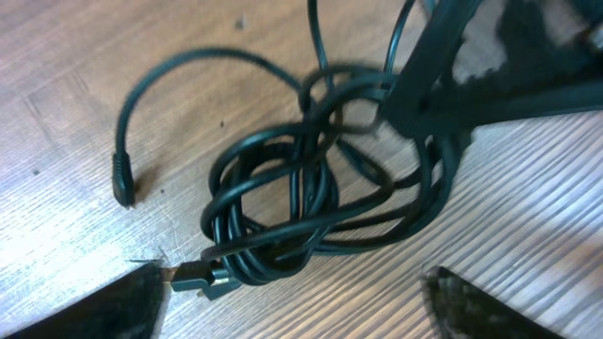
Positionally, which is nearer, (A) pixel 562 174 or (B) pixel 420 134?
(B) pixel 420 134

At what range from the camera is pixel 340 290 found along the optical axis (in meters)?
0.220

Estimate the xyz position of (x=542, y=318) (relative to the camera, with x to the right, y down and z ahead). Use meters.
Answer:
(0.185, 0.115, 0.233)

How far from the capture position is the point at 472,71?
0.815 ft

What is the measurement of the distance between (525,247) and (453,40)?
0.739 ft

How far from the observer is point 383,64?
0.788 feet

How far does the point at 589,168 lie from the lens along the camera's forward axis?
25.0 cm

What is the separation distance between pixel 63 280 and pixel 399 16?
0.312 metres

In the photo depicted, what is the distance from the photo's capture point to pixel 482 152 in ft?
0.793

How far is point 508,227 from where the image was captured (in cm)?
23.8

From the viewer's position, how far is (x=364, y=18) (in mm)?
243

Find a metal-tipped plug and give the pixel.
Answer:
[188, 276]

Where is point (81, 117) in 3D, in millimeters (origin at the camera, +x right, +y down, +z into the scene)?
(-156, -38, 214)

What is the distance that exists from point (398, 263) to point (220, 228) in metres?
0.147

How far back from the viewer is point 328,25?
0.786 feet

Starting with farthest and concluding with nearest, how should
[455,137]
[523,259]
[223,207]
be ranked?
[523,259], [223,207], [455,137]

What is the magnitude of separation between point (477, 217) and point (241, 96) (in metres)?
0.203
